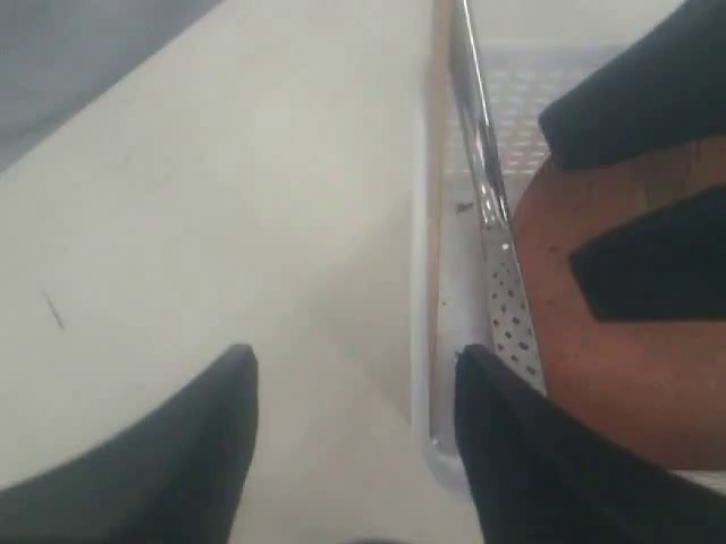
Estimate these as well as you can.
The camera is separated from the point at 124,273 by 26cm.
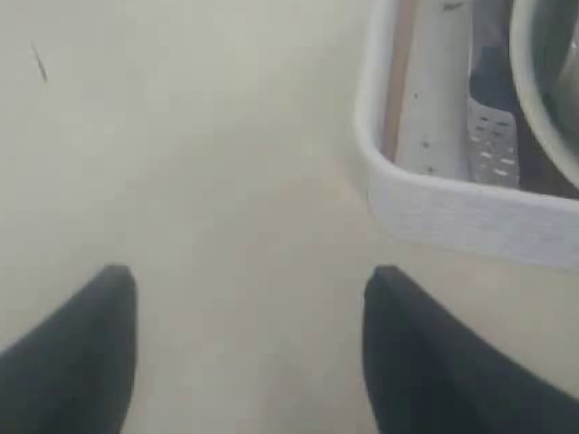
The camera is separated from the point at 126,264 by 27cm.
